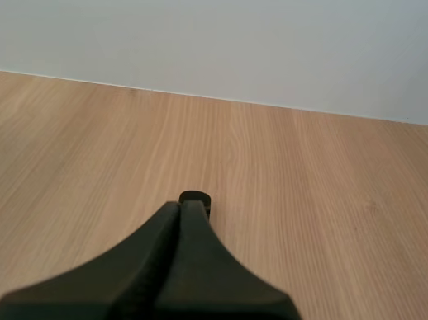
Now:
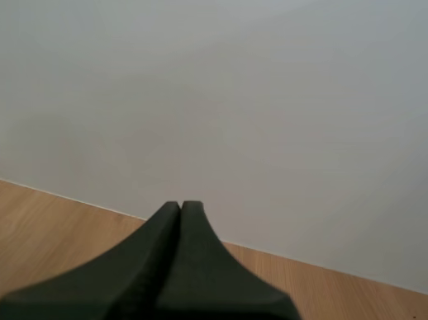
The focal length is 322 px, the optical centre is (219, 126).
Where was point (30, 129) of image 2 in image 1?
out of view
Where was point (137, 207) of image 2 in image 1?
[151, 78]
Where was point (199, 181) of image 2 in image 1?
[217, 31]
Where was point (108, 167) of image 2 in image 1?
[108, 33]
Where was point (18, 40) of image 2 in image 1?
out of view
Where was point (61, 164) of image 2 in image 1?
[54, 38]
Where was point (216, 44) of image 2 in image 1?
out of view
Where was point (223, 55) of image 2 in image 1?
out of view
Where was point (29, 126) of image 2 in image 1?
out of view
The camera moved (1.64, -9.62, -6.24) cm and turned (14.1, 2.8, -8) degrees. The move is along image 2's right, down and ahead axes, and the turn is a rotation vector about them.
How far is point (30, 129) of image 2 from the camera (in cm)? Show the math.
Match in image 1: out of view, so can't triangulate
Depth: about 45.3 cm
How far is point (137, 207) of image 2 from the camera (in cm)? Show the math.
Match in image 1: (151, 78)
Lens distortion: small
With the camera's turn undone = (151, 78) rotated by (-14.1, -2.8, 8) degrees = (137, 147)
Disparity in y = 147 - 207 = -60 px
Pixels from centre = 147 - 126 = 21 px
Depth = (focal length * move down - pixels from centre * move ahead) / disparity = (322 * (-9.62) - 21 * (-6.24)) / (-60) = (-3097.64 - (-131.04)) / (-60) = -2966.6 / (-60) = 49.4 cm
